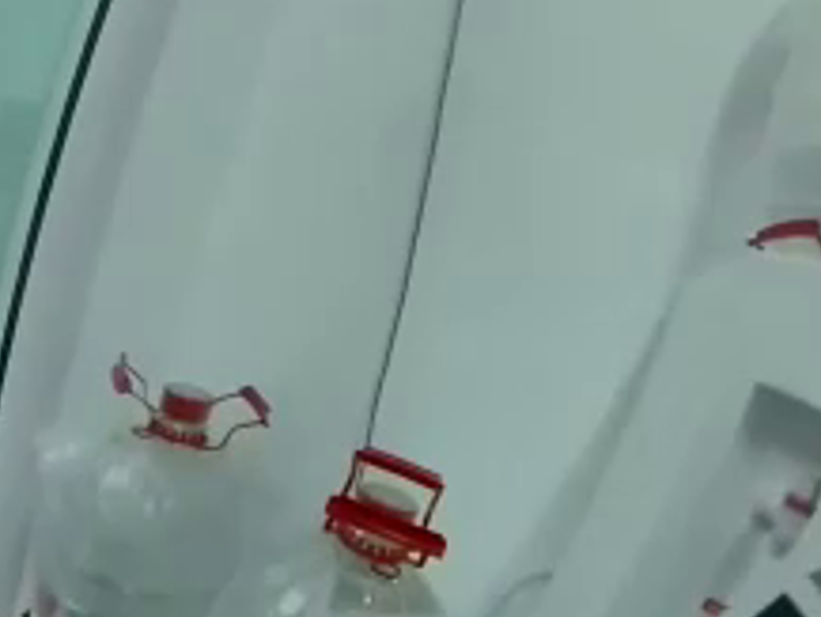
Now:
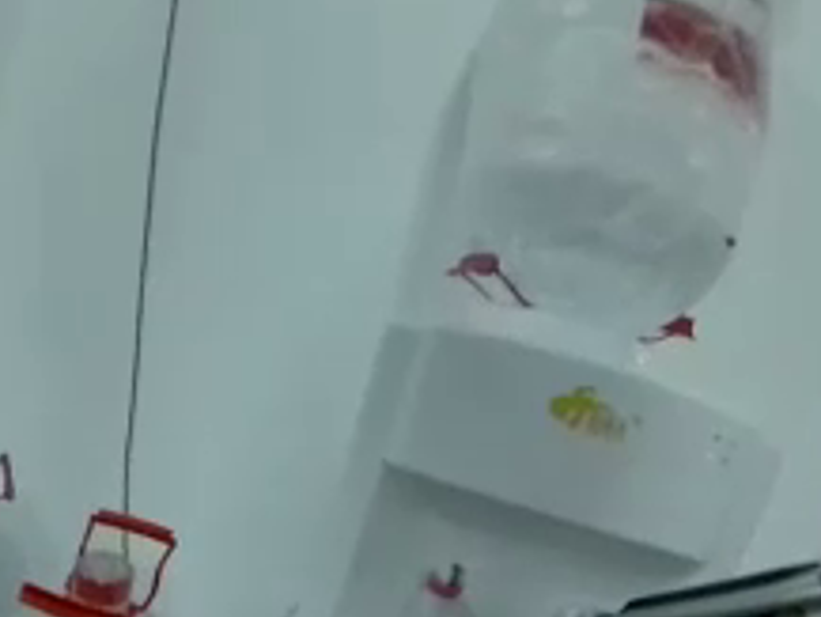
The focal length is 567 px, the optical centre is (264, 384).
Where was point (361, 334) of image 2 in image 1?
[636, 305]
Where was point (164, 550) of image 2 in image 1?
[431, 494]
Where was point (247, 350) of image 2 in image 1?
[521, 309]
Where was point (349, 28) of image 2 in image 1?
[635, 19]
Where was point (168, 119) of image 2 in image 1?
[455, 81]
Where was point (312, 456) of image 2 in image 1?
[574, 422]
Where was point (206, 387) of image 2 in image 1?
[472, 344]
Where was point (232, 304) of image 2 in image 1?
[510, 263]
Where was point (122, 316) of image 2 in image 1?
[390, 265]
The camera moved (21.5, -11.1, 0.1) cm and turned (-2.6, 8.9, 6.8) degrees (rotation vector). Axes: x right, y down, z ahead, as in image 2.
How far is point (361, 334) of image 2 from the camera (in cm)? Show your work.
Same point in image 1: (636, 305)
Lens distortion: too large to triangulate
Depth by eye ≈ 65.6 cm
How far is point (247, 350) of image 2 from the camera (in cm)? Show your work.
Same point in image 1: (521, 309)
Lens distortion: too large to triangulate
Depth by eye ≈ 69.4 cm
